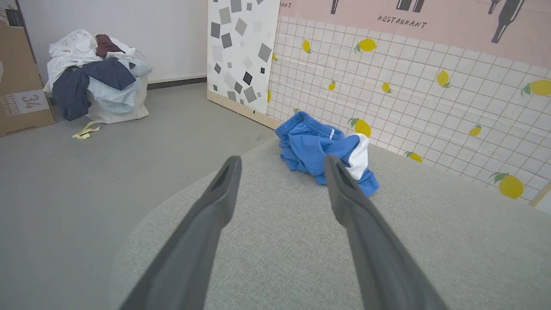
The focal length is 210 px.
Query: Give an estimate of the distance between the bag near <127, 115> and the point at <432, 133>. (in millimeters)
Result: 1547 millimeters
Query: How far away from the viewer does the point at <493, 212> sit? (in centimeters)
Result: 34 centimeters
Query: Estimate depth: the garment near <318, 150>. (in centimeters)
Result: 32 centimeters
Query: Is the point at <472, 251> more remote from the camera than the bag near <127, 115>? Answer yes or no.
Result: no
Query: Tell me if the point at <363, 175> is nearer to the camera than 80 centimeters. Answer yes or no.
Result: yes
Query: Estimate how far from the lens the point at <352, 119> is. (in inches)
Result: 40 inches
